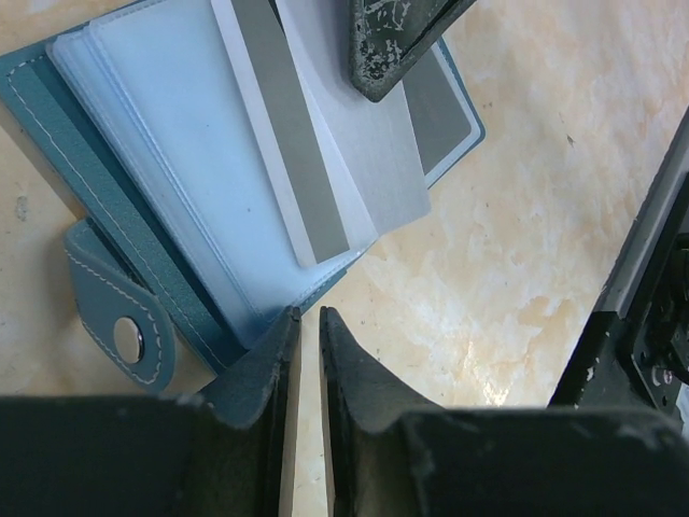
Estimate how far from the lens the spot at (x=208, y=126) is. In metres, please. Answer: The depth is 0.127m.
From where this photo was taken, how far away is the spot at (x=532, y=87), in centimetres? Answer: Its depth is about 25.9cm.
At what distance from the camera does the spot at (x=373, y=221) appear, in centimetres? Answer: Depth: 16.3cm.
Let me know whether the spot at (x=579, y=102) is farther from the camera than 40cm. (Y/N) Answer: N
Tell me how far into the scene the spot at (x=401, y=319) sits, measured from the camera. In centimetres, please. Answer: Maybe 18.8cm.
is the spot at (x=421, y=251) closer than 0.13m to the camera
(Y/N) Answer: N
